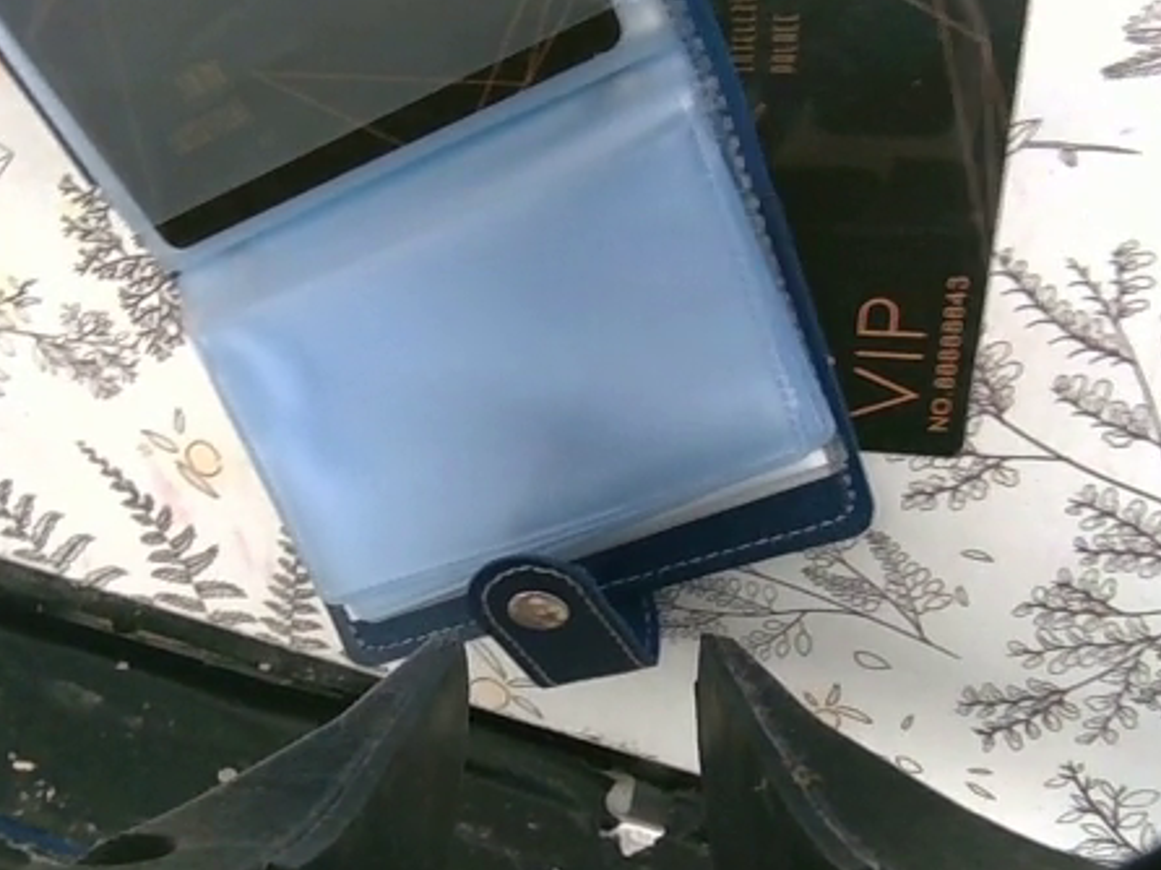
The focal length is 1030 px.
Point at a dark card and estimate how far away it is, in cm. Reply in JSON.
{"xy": [875, 14], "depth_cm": 14.3}
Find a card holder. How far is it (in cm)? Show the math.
Pixel: (516, 358)
Opposite edges: (190, 330), (710, 16)
Apparent size = √((710 − 190)² + (330 − 16)²) = 607 px
True size ≈ 9.9 cm
Distance = focal length × true size ÷ apparent size = 1030 × 9.9 ÷ 607 = 16.8 cm
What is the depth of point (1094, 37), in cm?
13.9
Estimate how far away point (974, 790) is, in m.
0.191
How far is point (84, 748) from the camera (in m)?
0.247
